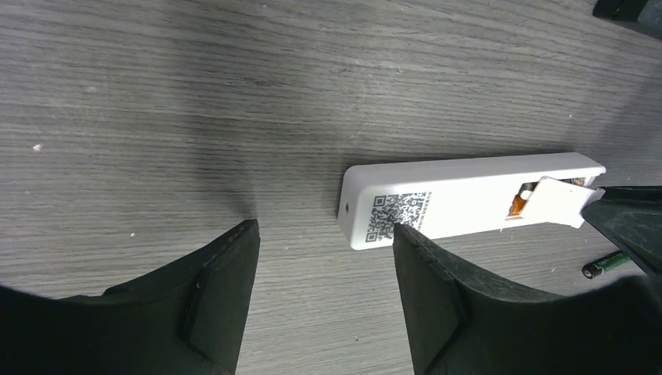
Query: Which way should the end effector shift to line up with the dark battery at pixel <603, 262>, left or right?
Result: Should be right.
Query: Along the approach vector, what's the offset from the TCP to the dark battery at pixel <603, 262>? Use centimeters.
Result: Looks like 5.2 cm.
